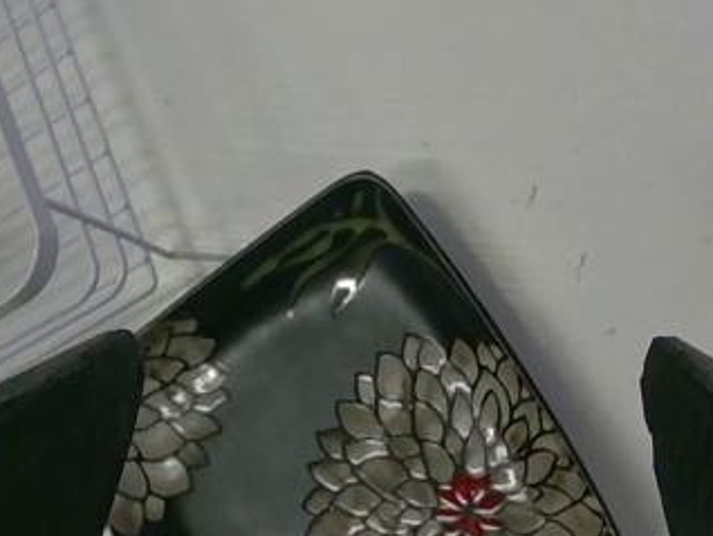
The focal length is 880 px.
point 424,216–the black plate @ 371,496 distance - 12.0 cm
nearer to lens (point 700,487 / the black plate @ 371,496) - Point 700,487
estimated 3D distance, point 700,487 to point 572,371 - 23.6 cm
point 664,229 distance from lens - 34.0 cm
measured depth of point 330,252 - 37.2 cm
